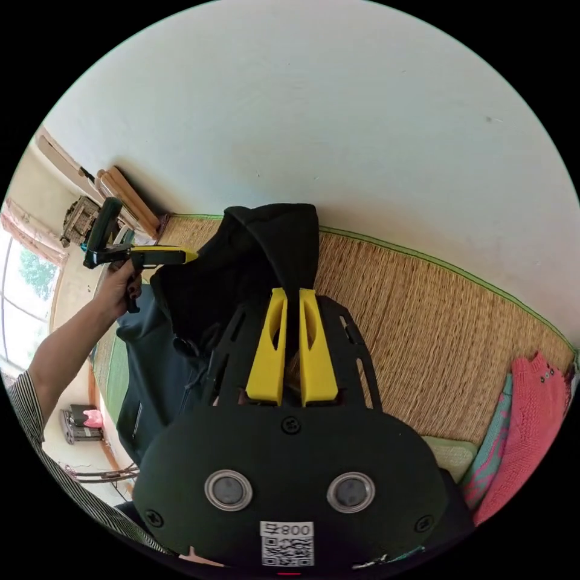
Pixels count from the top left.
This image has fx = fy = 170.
Question: Let me check the distance from point (193,242) to point (168,330). Answer in cm. Answer in a sentence.
Answer: I get 21.1 cm.

Question: Checking: how far is point (370,195) from my camera right now, in cm? Tell me briefly.
Answer: 16.3 cm.

Question: Does point (355,278) lie beyond 50 cm of the camera?
Answer: No.

Question: point (187,195) further than 20 cm from cam
Answer: Yes.

Question: Say which is nearer to the lens: point (425,341) or point (168,330). Answer in a sentence.
Answer: The closer one is point (425,341).

Question: Looking at this photo, what's the depth of point (266,147), in cm? Tell me briefly.
Answer: About 14.9 cm from the camera.

